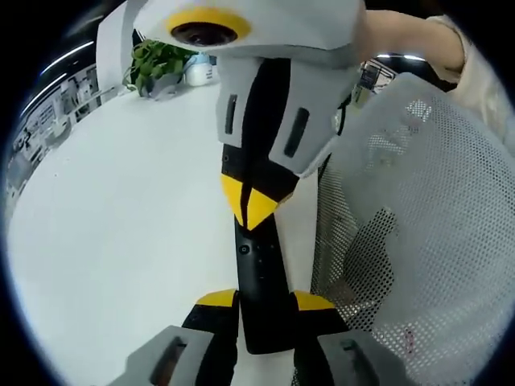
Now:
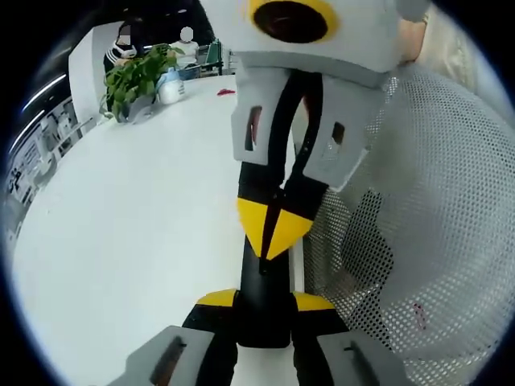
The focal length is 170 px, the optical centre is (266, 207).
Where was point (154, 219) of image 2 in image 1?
[165, 203]
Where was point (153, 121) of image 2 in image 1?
[176, 101]
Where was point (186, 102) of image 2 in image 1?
[212, 87]
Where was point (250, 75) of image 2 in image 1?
moved
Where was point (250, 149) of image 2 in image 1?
moved
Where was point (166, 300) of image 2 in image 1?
[167, 289]
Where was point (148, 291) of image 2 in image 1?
[150, 277]
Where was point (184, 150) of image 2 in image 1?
[206, 136]
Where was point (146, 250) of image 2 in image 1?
[153, 234]
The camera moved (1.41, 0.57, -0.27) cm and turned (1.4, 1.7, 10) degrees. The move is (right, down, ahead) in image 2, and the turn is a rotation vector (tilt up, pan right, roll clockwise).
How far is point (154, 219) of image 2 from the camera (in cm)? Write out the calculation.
In image 1: (165, 203)
Lens distortion: too large to triangulate
Depth: about 16.7 cm
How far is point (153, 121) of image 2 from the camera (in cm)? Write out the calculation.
In image 1: (176, 101)
Lens distortion: too large to triangulate
Depth: about 37.9 cm
